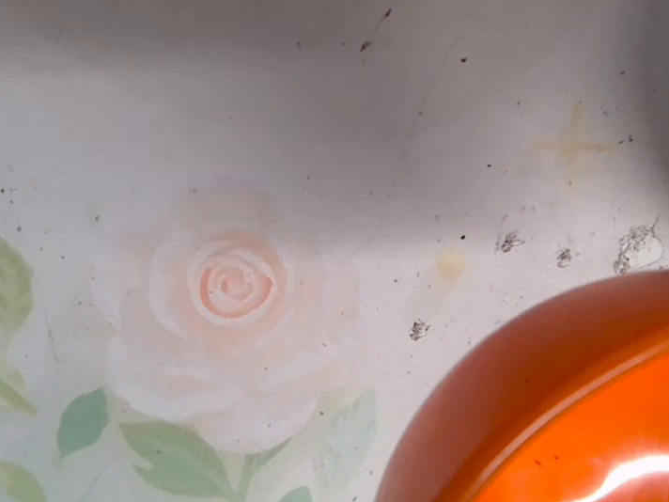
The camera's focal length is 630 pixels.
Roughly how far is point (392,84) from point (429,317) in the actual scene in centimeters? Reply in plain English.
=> roughly 8.4 cm
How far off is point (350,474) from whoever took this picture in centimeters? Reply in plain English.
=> Roughly 25.2 cm.
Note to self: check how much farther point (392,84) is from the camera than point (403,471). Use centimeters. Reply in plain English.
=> Something like 13.8 cm.
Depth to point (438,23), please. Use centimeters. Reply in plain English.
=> Approximately 22.5 cm.
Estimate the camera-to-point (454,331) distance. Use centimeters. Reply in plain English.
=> About 24.5 cm.
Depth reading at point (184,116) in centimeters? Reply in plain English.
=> Roughly 22.4 cm from the viewpoint.
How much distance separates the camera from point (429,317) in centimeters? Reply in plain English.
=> Close to 24.4 cm.
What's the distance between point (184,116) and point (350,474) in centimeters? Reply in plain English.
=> roughly 14.3 cm
